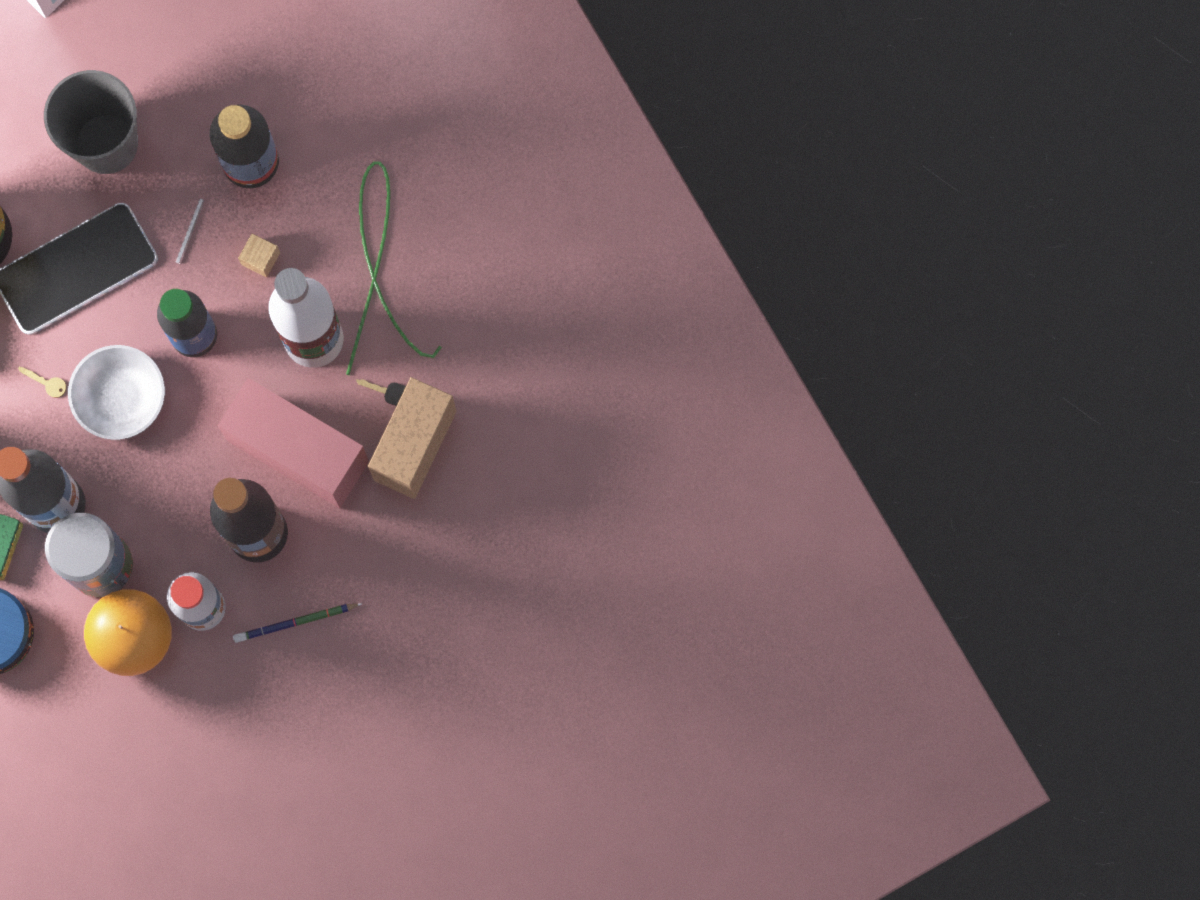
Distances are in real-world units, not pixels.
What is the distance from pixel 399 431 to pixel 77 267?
1.263 ft

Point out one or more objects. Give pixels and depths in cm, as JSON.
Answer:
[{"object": "key", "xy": [50, 384], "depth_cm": 293.9}, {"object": "bottle", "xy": [38, 487], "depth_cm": 275.3}]

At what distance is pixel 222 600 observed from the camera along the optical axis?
9.449 ft

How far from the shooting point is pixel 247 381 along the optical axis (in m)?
2.858

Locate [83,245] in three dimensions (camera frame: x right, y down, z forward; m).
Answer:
(-0.520, -0.206, 2.961)

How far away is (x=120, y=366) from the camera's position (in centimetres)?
294.0

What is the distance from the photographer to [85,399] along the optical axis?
9.618 feet

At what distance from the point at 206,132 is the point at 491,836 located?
0.770 m

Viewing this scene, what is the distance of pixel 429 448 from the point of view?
2.862 metres

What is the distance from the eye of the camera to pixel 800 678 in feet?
9.488

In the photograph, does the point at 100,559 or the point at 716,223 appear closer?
the point at 100,559

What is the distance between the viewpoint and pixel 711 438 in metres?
2.935

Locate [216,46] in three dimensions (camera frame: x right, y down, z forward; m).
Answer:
(-0.392, -0.413, 3.008)

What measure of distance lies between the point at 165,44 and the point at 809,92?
102.0 centimetres

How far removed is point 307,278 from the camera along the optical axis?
281.3 centimetres

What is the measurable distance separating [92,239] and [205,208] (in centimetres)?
11.7

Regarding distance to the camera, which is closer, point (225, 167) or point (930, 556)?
point (225, 167)
